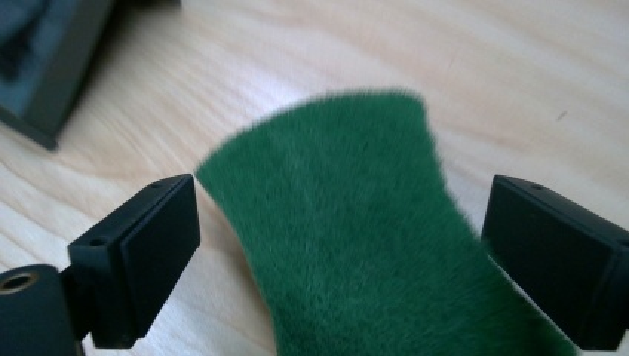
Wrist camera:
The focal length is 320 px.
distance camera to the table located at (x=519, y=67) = 14.2 centimeters
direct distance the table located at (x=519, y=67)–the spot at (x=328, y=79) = 8.5 centimeters
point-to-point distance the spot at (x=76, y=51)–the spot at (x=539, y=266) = 16.9 centimeters
